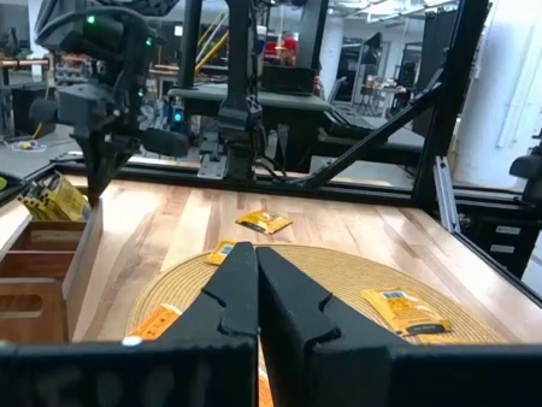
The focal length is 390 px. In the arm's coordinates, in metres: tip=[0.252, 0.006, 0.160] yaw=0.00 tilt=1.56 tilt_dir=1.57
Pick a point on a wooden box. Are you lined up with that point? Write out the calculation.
Wooden box: at (21, 305)
Where the gripper would land, going straight down: below the picture
Offset right in the picture ~ -0.165 m
Offset up in the picture ~ 0.171 m
Picture right, in the arm's axes = (cos(yaw), sin(yaw)) = (cos(0.00), sin(0.00)) = (1.000, 0.000)
Picture up, in the arm's axes = (-sin(yaw), cos(yaw)) = (0.000, 1.000)
Move = offset right * picture right + offset up * picture up = -0.165 * (1.000, 0.000) + 0.171 * (0.000, 1.000) = (-0.165, 0.171) m
New position = tip + move = (0.252, 0.006) + (-0.165, 0.171) = (0.087, 0.177) m
Length of the move = sqrt((-0.165)**2 + 0.171**2) = 0.238 m
Lined up (within 0.02 m)? 0.238 >= 0.02, so no
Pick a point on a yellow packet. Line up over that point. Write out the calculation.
Yellow packet: at (408, 314)
Where the gripper would land, going straight down: below the picture
Offset right in the picture ~ 0.153 m
Offset up in the picture ~ 0.167 m
Picture right, in the arm's axes = (cos(yaw), sin(yaw)) = (cos(0.00), sin(0.00)) = (1.000, 0.000)
Picture up, in the arm's axes = (-sin(yaw), cos(yaw)) = (0.000, 1.000)
Move = offset right * picture right + offset up * picture up = 0.153 * (1.000, 0.000) + 0.167 * (0.000, 1.000) = (0.153, 0.167) m
New position = tip + move = (0.252, 0.006) + (0.153, 0.167) = (0.405, 0.173) m
Length of the move = sqrt(0.153**2 + 0.167**2) = 0.226 m
Lined up already (within 0.02 m)? 0.226 >= 0.02, so no
